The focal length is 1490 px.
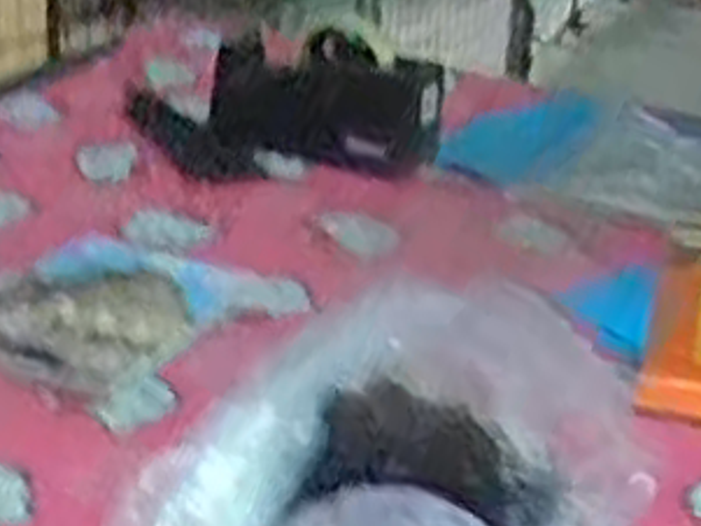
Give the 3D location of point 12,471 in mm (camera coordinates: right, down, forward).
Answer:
(-193, 119, 838)

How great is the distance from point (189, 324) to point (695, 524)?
1.207ft

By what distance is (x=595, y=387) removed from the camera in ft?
3.042

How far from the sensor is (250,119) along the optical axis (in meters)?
1.409

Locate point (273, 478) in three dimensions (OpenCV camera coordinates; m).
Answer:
(-0.040, 0.113, 0.781)

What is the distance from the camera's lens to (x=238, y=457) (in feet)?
2.531

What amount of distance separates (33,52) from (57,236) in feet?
4.504

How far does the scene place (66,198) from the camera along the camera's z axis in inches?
48.56

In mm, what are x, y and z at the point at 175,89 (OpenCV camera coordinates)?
(-169, -167, 1440)

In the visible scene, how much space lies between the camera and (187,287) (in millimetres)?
1066

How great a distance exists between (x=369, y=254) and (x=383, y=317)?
0.950ft

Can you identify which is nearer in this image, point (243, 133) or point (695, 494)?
point (695, 494)

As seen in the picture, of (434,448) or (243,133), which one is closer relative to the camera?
(434,448)

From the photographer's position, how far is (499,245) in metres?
1.239

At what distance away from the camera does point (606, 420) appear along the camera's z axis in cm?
90.1

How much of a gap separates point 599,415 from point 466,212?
36.2 centimetres

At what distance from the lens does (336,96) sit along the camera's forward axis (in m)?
1.358

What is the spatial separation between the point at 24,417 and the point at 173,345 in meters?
0.121

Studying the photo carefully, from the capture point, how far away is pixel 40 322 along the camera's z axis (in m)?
0.996

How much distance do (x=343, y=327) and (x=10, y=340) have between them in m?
0.228
